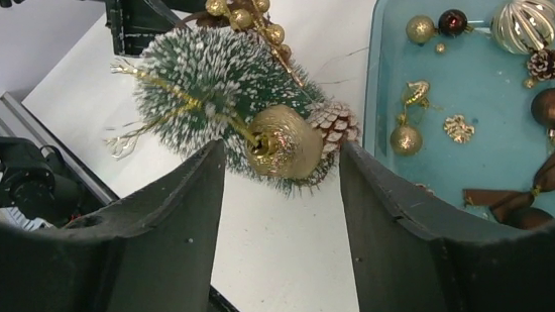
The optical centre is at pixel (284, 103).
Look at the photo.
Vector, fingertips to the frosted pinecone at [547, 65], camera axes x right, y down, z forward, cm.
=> [31.2, -6.2, 31.1]
